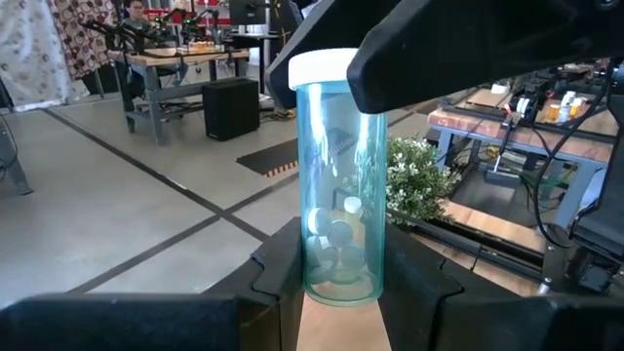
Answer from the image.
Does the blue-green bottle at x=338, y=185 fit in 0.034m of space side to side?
yes
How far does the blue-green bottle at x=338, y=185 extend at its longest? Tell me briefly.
It measures roughly 0.066m.
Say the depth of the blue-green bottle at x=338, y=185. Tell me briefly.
I'd say 0.082m.
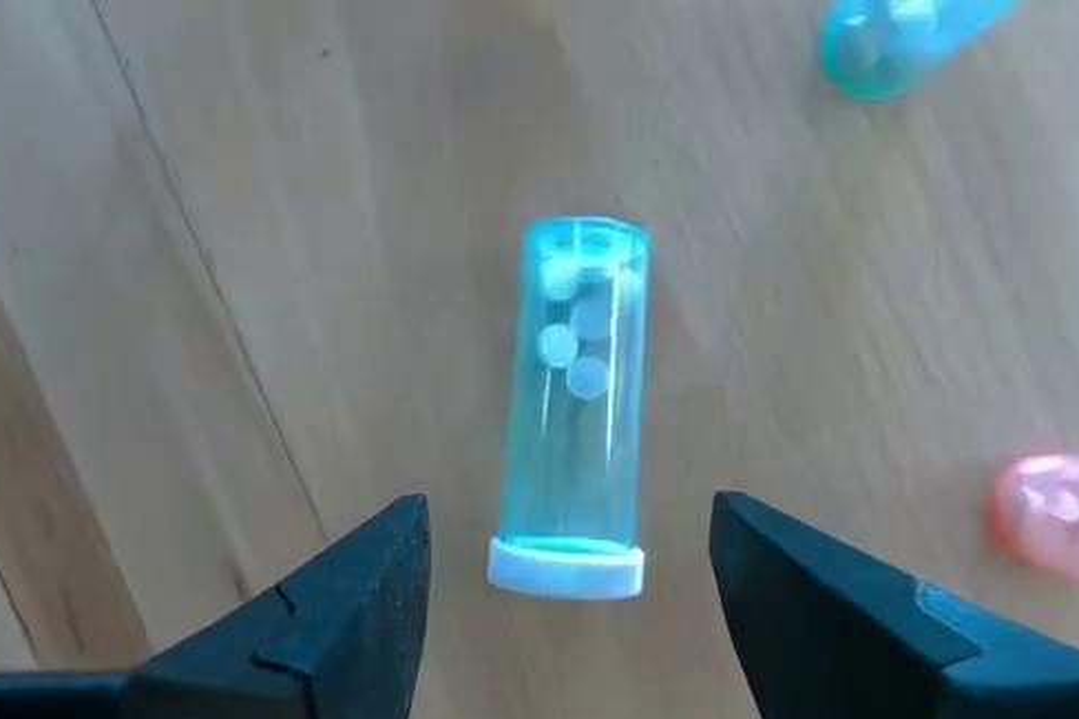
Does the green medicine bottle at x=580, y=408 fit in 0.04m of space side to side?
yes
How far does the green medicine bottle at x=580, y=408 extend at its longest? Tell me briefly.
It measures roughly 0.069m.
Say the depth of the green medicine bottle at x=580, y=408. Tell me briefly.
I'd say 0.134m.
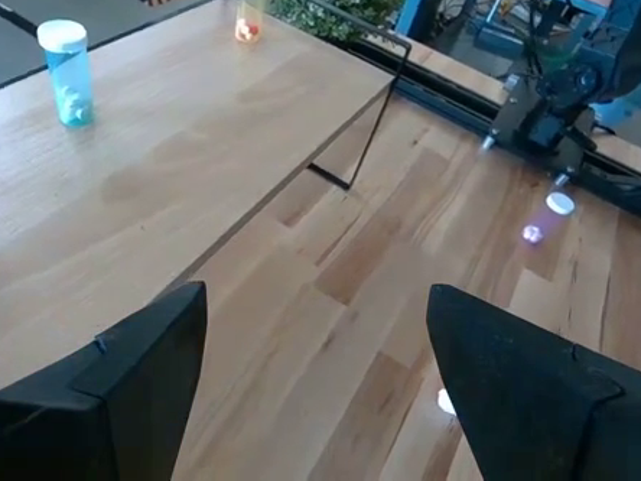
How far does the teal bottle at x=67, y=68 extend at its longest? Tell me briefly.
It measures roughly 0.066m.
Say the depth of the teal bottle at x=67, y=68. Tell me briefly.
I'd say 0.283m.
